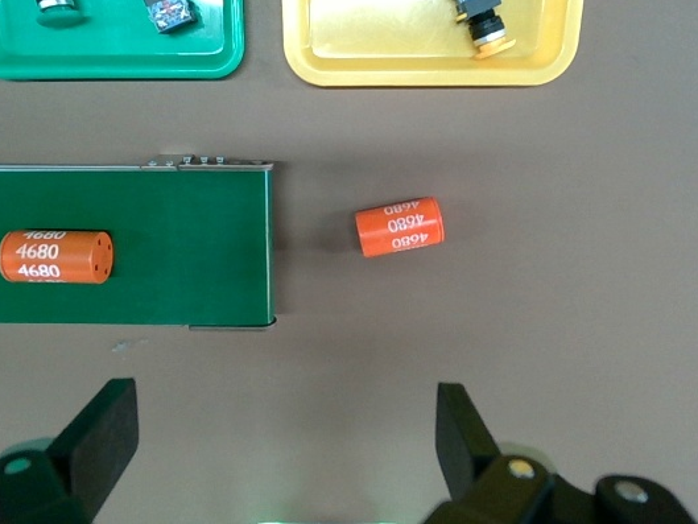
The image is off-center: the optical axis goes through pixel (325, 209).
Write the position of the orange cylinder relative to the camera as x, y, z, in mm, using the axes x right, y down, z forward. -235, 40, 440
